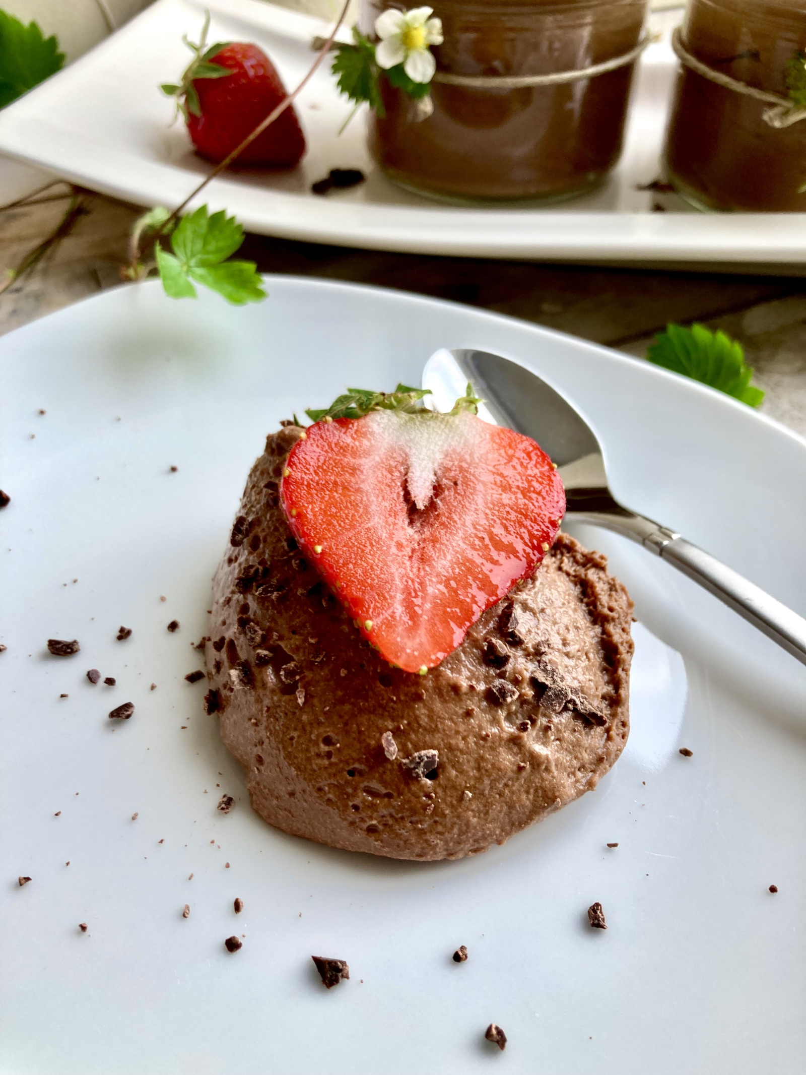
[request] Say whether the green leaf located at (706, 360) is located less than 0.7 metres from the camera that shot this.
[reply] Yes.
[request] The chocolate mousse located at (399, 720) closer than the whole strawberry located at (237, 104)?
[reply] Yes.
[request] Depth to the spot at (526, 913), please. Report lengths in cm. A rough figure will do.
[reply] The camera is 20 centimetres from the spot at (526, 913).
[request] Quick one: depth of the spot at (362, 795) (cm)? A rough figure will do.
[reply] That's 20 centimetres.
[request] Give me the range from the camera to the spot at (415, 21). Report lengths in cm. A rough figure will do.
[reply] Close to 27 centimetres.
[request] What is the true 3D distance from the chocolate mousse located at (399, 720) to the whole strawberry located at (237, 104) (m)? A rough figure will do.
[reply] ~0.17 metres
